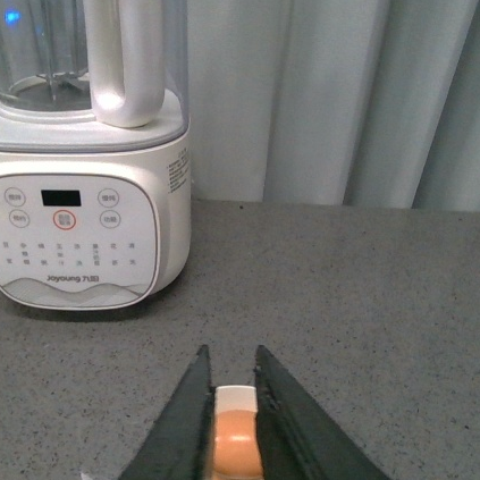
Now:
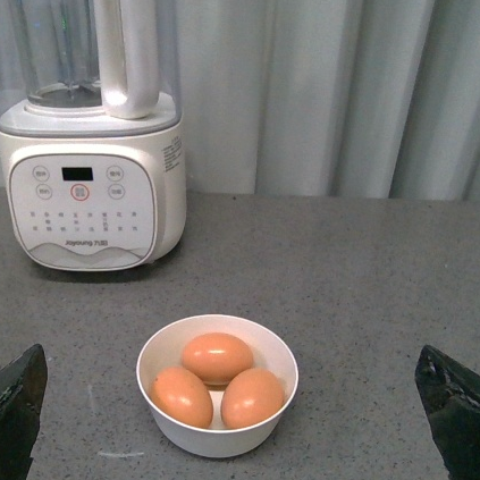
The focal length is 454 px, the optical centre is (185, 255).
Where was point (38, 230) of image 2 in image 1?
[13, 264]
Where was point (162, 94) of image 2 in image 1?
[167, 94]
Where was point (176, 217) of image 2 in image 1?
[181, 243]
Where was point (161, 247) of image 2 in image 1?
[163, 280]
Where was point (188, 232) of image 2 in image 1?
[192, 253]
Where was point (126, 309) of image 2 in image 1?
[122, 359]
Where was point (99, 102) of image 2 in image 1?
[88, 104]
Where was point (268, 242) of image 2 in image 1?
[284, 265]
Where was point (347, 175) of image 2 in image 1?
[367, 181]
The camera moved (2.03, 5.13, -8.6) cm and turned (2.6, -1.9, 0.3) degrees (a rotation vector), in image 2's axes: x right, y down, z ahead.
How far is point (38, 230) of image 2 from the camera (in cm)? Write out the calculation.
Same point in image 1: (13, 264)
Lens distortion: small
Without the rotation = (13, 264) rotated by (-2.6, 1.9, -0.3) degrees = (30, 285)
Disparity in y = 285 − 230 = 55 px
Pixels from centre = 285 − 255 = 30 px
Depth = (focal length × move down − pixels from centre × move ahead) / disparity = (454 × 5.13 − 30 × (-8.6)) / 55 = (2329.02 − (-258)) / 55 = 2587.02 / 55 = 47.0 cm
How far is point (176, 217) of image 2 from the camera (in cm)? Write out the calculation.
Same point in image 1: (181, 243)
Lens distortion: small
Without the rotation = (181, 243) rotated by (-2.6, 1.9, -0.3) degrees = (196, 264)
Disparity in y = 264 − 217 = 47 px
Pixels from centre = 264 − 255 = 9 px
Depth = (focal length × move down − pixels from centre × move ahead) / disparity = (454 × 5.13 − 9 × (-8.6)) / 47 = (2329.02 − (-77.4)) / 47 = 2406.42 / 47 = 51.2 cm
